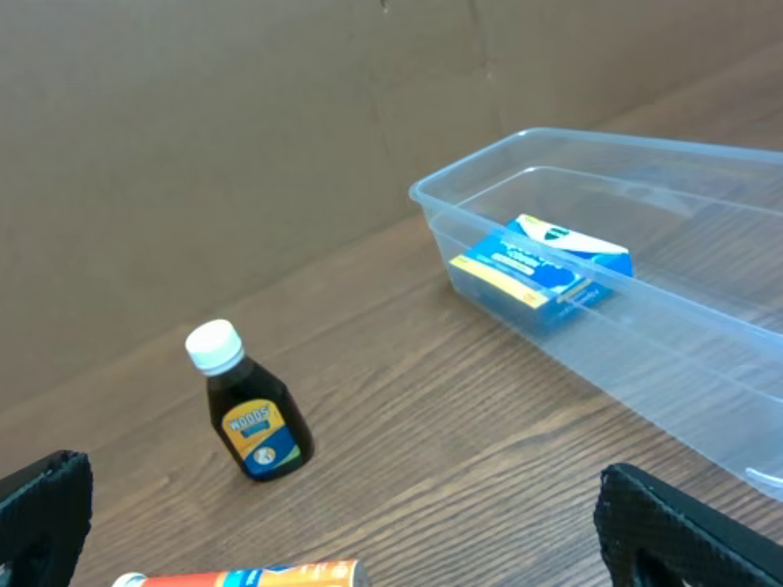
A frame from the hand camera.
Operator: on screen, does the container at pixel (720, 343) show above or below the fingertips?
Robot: above
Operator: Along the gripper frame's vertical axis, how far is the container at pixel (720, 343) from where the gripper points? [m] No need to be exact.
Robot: 0.04 down
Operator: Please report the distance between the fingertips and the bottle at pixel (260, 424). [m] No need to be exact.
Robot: 0.24
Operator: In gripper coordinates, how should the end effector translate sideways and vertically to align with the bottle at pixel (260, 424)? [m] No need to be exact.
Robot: 0.05 to the left, then 0.14 down
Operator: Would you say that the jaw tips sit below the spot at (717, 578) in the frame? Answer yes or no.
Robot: no
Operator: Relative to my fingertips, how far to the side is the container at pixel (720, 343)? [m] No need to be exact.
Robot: 0.15 to the right
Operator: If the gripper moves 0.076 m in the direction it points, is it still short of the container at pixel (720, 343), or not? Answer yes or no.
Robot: yes
